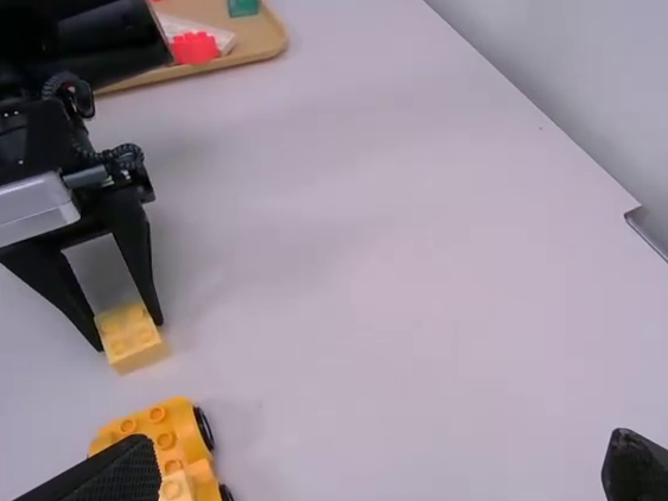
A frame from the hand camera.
<question>How much does the wrist need to advance for the fingertips to be even with the block at [133, 342]?</question>
<answer>173 mm</answer>
<question>Is the gripper currently to the right of the block at [133, 342], so that it must move left?</question>
<answer>yes</answer>
